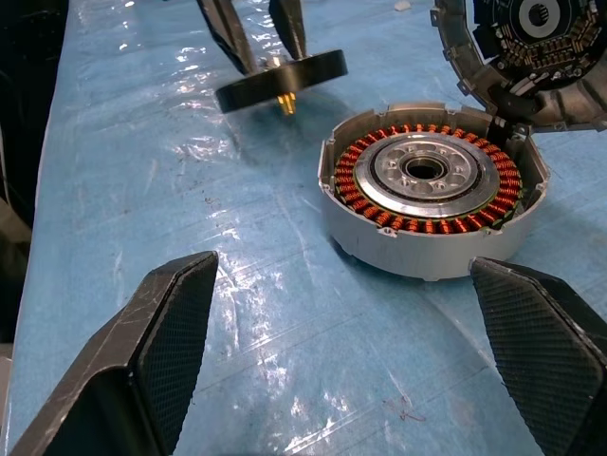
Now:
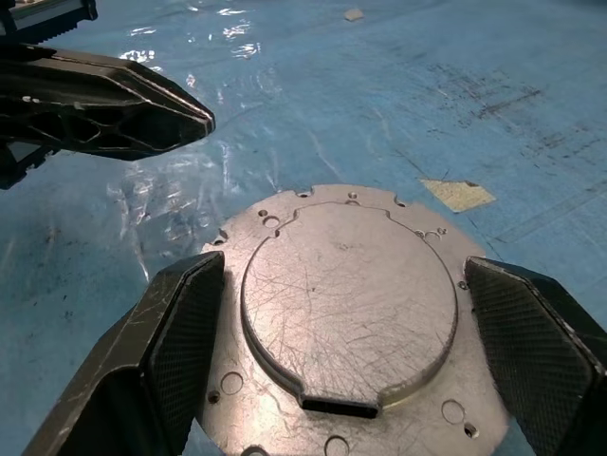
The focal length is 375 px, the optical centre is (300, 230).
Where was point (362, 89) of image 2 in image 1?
[416, 58]
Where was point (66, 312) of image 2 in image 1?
[205, 200]
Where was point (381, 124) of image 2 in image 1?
[434, 80]
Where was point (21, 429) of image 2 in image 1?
hidden
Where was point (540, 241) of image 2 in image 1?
[572, 147]
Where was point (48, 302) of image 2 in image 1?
[191, 195]
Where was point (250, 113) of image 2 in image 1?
hidden
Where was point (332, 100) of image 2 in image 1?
[391, 66]
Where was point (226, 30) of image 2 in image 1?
hidden
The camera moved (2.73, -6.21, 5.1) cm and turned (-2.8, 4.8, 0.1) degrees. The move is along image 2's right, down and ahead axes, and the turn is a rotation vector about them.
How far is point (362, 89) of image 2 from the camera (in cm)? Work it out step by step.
Same point in image 1: (416, 58)
Lens distortion: small
Without the rotation = (416, 58) rotated by (2.8, -4.8, -0.1) degrees = (384, 39)
Parallax in y = 39 - 89 = -50 px
Pixels from centre = 39 - 230 = -191 px
Depth = (focal length × move down - pixels from centre × move ahead) / parallax = (375 × (-6.21) - (-191) × 5.1) / (-50) = (-2328.75 - (-974.1)) / (-50) = -1354.65 / (-50) = 27.1 cm
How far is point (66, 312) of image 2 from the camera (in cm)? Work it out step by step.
Same point in image 1: (205, 200)
Lens distortion: small
Without the rotation = (205, 200) rotated by (2.8, -4.8, -0.1) degrees = (170, 181)
Parallax in y = 181 - 312 = -131 px
Pixels from centre = 181 - 230 = -49 px
Depth = (focal length × move down - pixels from centre × move ahead) / parallax = (375 × (-6.21) - (-49) × 5.1) / (-131) = (-2328.75 - (-249.9)) / (-131) = -2078.85 / (-131) = 15.9 cm
